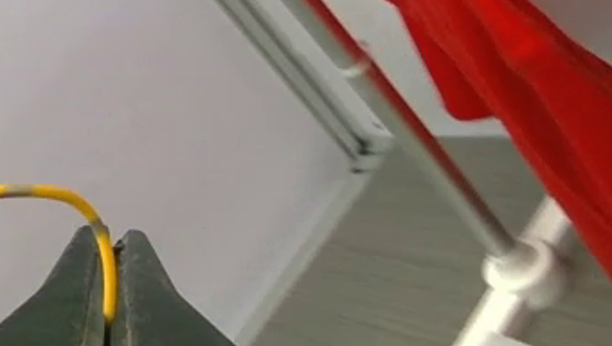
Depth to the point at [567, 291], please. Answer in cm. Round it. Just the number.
68
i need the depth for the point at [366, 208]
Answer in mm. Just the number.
919
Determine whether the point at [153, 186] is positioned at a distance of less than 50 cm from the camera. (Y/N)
N
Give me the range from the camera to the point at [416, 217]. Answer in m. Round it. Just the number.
0.86
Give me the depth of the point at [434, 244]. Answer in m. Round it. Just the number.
0.81
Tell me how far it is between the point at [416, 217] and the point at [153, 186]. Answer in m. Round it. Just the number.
0.29
